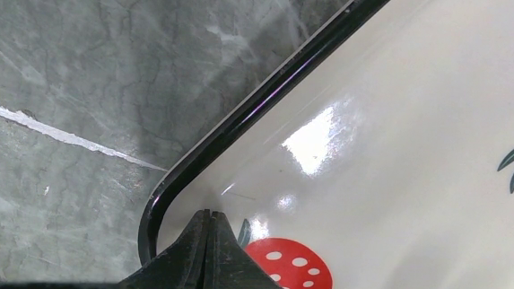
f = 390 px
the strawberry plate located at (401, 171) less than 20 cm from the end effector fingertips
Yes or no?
yes

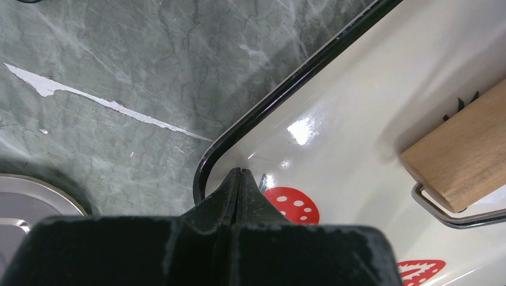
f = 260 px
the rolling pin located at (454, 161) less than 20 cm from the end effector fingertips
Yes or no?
yes

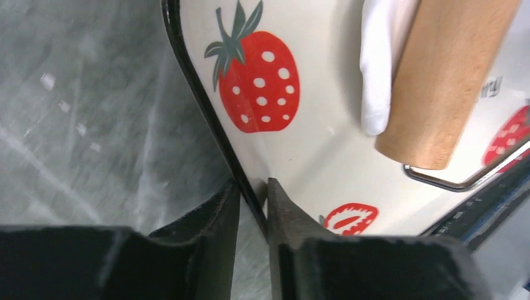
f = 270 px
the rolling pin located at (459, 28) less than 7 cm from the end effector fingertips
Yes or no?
no

